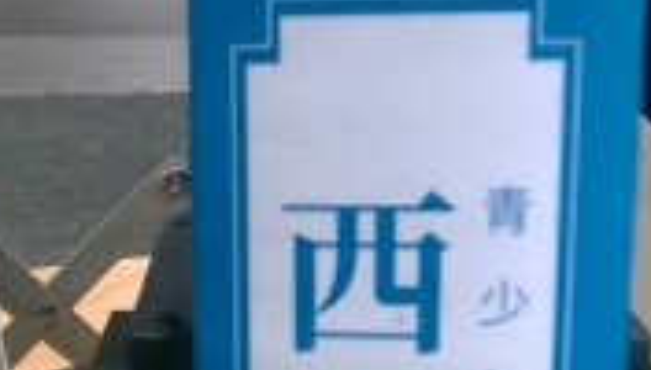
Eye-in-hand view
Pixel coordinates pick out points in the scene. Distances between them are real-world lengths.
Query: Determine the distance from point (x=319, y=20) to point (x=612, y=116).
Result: 2.4 centimeters
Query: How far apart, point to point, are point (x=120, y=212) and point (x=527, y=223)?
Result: 16.9 centimeters
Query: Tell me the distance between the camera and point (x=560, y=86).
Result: 6.4 centimeters
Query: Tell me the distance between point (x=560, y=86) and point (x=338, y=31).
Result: 1.8 centimeters
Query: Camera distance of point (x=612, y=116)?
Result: 6.4 centimeters
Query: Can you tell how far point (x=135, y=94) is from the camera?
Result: 155.5 centimeters
